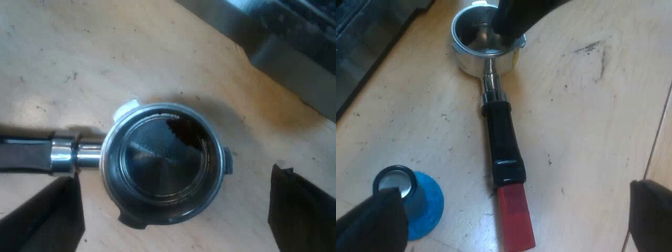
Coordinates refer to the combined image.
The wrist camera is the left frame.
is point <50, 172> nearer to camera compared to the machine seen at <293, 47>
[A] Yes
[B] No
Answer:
B
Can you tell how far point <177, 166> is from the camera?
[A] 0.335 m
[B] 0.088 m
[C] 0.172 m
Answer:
C
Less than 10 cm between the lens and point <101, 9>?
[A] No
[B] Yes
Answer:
A
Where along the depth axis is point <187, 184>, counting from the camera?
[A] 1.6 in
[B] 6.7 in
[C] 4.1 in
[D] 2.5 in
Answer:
B
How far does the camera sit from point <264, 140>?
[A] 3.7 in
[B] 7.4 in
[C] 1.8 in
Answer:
B
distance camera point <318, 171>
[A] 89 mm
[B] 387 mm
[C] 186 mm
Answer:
C
